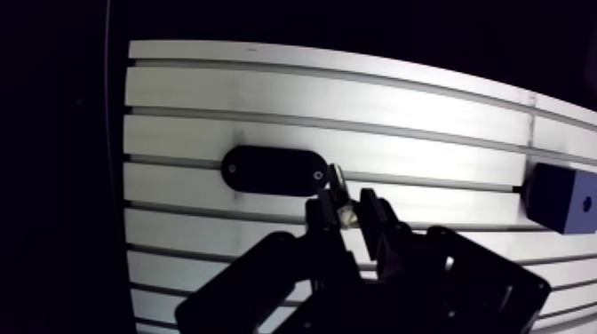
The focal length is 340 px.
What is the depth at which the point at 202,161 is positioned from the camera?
337 mm

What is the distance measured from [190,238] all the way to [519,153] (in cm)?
39.3

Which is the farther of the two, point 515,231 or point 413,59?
point 515,231

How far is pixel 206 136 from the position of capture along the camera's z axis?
32.8cm

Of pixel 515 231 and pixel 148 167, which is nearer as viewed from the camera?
pixel 148 167

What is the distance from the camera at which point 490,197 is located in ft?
1.143

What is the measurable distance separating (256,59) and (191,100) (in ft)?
0.247

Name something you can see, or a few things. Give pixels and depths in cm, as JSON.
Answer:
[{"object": "bolt", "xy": [338, 180], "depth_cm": 19.0}]

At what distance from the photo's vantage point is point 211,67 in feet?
1.054

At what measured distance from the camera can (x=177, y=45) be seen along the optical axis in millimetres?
311

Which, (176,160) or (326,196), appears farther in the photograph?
(176,160)

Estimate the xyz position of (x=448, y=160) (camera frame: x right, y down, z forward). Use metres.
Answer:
(0.175, -0.011, 0.339)

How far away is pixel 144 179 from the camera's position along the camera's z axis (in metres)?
0.332

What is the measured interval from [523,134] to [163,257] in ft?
1.453

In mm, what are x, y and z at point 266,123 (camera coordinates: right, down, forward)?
(-18, -46, 328)

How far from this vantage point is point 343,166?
337mm

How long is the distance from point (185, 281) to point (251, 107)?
0.200 meters

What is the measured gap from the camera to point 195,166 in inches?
13.24
